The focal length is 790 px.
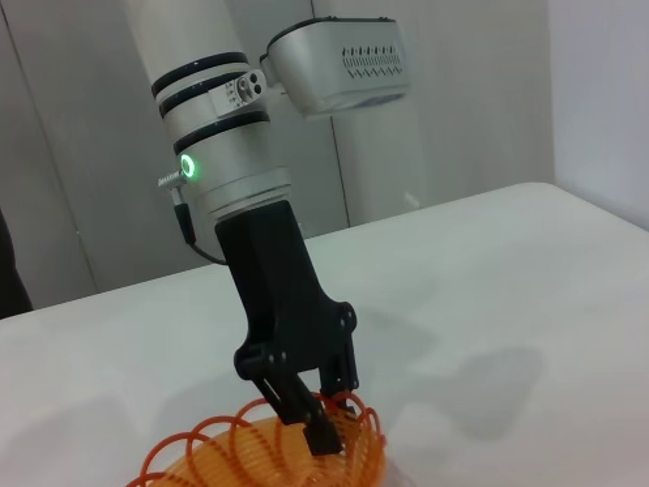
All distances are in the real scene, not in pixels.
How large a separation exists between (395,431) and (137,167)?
136.5cm

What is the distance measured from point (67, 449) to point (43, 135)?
127.8cm

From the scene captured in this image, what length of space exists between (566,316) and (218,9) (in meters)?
0.362

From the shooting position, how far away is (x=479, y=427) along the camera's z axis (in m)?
0.504

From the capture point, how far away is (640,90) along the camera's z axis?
2.254ft

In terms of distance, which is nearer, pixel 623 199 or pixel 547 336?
pixel 547 336

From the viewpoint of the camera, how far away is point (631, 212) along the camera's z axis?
74.6cm

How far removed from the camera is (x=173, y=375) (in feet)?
2.001

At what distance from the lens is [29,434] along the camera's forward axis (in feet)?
1.852

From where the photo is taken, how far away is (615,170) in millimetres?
751

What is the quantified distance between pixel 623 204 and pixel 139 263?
1309 millimetres

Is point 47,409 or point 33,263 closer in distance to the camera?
point 47,409

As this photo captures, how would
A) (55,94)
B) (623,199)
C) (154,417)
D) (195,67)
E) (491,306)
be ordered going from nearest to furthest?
1. (195,67)
2. (154,417)
3. (491,306)
4. (623,199)
5. (55,94)

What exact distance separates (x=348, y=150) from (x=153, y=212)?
0.467 meters

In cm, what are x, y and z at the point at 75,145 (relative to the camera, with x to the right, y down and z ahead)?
(-54.0, -21.2, 170.8)

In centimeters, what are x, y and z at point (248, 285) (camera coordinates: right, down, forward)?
(-4.0, 2.2, 41.1)

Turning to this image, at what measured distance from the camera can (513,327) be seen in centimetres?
61.2

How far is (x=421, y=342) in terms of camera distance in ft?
1.992

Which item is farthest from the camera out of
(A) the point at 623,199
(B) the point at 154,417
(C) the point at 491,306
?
(A) the point at 623,199

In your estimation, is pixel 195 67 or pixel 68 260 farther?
pixel 68 260

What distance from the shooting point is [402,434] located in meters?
0.508

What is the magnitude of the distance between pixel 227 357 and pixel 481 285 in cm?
22.4

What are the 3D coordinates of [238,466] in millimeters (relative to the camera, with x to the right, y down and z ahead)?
(-49, 128, 451)
